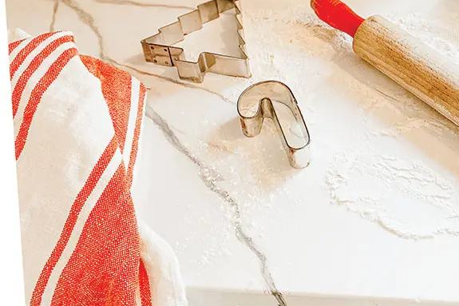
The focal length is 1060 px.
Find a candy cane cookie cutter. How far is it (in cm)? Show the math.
Position in the image: (279, 113)
Endpoints: (248, 86), (308, 163)
Span in the image = sqrt((308 - 248)**2 + (163 - 86)**2) = 98 px
True span ~ 8.4 cm
Distance = focal length * true span / span in the image = 1060 * 8.4 / 98 = 90.9 cm
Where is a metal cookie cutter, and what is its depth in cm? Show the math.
Position in the image: (206, 59)
Endpoints: (145, 57), (243, 31)
Span in the image = sqrt((243 - 145)**2 + (57 - 31)**2) = 101 px
True span ~ 9.3 cm
Distance = focal length * true span / span in the image = 1060 * 9.3 / 101 = 97.6 cm
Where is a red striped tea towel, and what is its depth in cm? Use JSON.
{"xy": [98, 265], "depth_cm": 79.9}
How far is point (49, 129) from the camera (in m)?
0.842
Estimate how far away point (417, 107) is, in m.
0.930
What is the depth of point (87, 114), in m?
0.850
